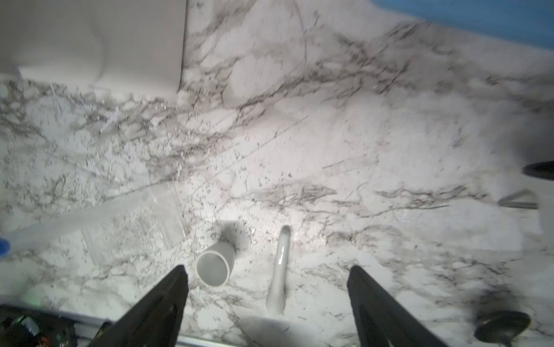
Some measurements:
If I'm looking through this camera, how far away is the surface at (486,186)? Along the camera's viewing axis, the surface at (486,186) is 7 inches out.
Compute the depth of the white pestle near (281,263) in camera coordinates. The distance from the camera to the white pestle near (281,263) is 9 inches.
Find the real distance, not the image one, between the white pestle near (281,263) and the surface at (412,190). The real-world distance between the white pestle near (281,263) and the surface at (412,190) is approximately 6 inches.
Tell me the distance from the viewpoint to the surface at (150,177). The camera is separated from the surface at (150,177) by 11 inches.
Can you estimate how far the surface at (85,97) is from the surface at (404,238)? Straight-line distance, the surface at (404,238) to the surface at (85,97): 18 inches.
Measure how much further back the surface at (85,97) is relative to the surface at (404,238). The front-to-back separation from the surface at (404,238) back to the surface at (85,97) is 3 inches.
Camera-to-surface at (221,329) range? Seen from the camera, the surface at (221,329) lies at a depth of 11 inches.
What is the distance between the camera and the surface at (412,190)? The z-distance from the camera to the surface at (412,190) is 8 inches.
